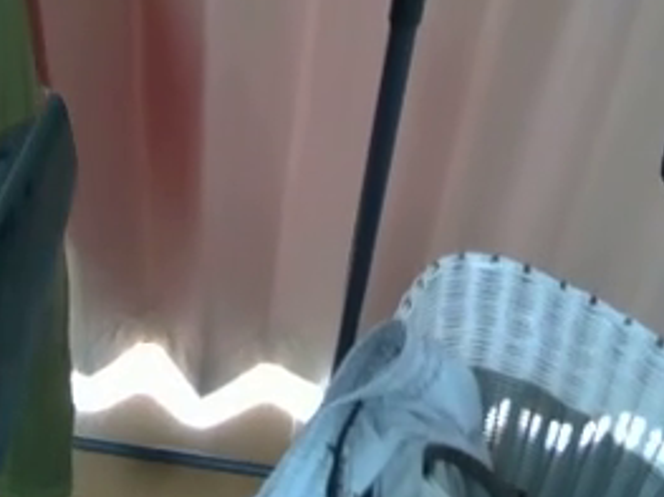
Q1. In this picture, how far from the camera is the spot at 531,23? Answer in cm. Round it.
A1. 89

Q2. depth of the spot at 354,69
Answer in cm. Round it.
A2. 91

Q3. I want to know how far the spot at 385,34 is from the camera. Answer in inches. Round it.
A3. 35

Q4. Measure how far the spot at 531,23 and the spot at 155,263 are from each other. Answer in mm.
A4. 567

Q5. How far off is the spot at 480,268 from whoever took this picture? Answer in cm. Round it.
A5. 86

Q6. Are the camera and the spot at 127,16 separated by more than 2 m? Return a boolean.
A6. false

